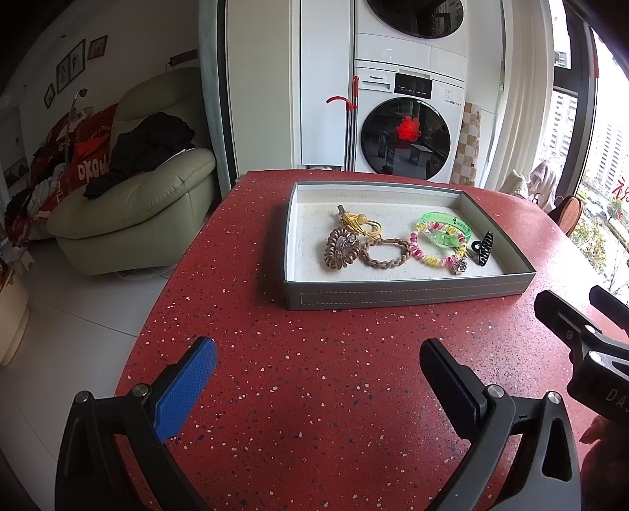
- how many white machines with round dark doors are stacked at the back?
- two of them
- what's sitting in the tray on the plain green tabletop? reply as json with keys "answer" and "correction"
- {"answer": "bracelets, hair ties and a hair clip or similar small accessories", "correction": "the tabletop is red with speckles, not plain green"}
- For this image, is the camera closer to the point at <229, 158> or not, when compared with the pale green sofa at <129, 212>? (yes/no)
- No.
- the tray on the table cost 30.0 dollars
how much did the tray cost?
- the tray cost 30.0 dollars.
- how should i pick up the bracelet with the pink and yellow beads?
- pinch it gently, don't tug the beads
